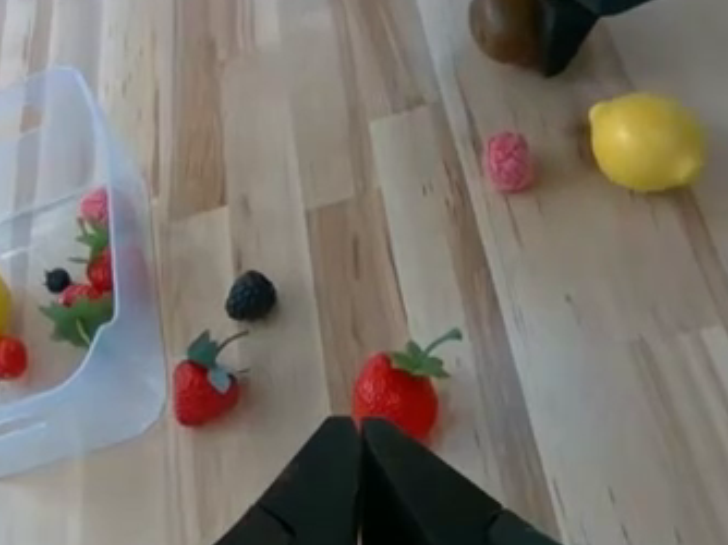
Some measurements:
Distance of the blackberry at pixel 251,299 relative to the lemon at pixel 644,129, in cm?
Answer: about 19.4 centimeters
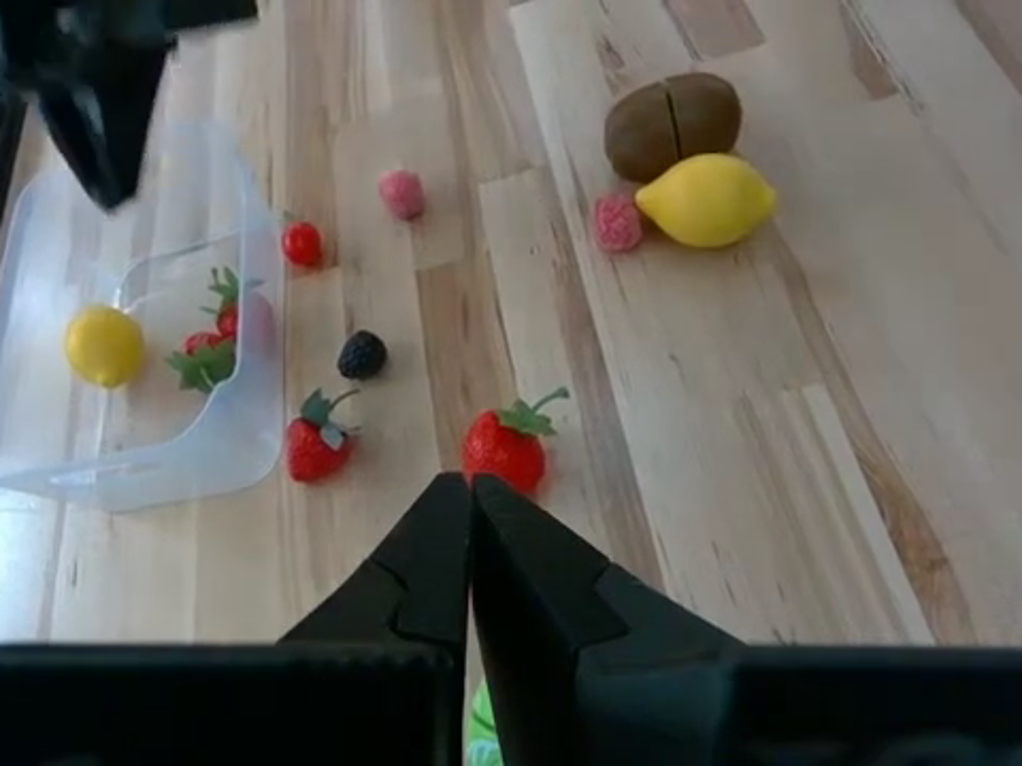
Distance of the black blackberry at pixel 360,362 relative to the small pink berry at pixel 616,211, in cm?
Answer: about 14.8 centimeters
